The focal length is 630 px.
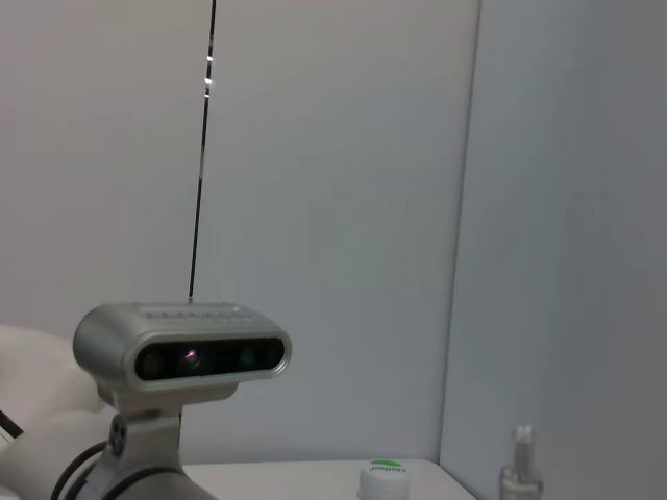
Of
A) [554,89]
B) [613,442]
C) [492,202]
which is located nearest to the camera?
[613,442]

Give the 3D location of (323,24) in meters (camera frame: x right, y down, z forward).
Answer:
(-0.022, -0.300, 0.839)

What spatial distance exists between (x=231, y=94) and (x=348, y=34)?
17.6 cm

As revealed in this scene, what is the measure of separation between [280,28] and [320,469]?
22.84 inches

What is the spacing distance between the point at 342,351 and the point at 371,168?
256 mm

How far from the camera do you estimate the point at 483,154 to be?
84.7cm

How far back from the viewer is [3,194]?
2.490 feet

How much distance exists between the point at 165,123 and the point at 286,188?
17.2cm

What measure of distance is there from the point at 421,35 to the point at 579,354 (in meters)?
0.47

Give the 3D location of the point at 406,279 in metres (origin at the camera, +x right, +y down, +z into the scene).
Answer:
(0.093, 0.040, 0.886)

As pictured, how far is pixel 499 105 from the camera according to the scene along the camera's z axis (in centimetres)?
82.0

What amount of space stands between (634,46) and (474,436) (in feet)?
1.63

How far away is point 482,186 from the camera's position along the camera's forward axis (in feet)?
2.77

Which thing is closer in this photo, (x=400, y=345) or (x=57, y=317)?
(x=57, y=317)

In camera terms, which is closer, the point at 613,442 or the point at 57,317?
the point at 613,442

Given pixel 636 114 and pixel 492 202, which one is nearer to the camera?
pixel 636 114

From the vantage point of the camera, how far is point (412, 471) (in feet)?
2.81

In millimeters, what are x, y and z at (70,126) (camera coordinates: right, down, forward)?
(-327, -151, 773)

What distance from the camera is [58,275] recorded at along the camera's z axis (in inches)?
30.71

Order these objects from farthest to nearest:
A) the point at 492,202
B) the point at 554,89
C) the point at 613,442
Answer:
the point at 492,202 > the point at 554,89 > the point at 613,442

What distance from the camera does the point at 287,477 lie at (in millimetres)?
799

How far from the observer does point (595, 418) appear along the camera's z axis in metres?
0.63

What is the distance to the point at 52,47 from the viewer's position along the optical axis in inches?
30.02
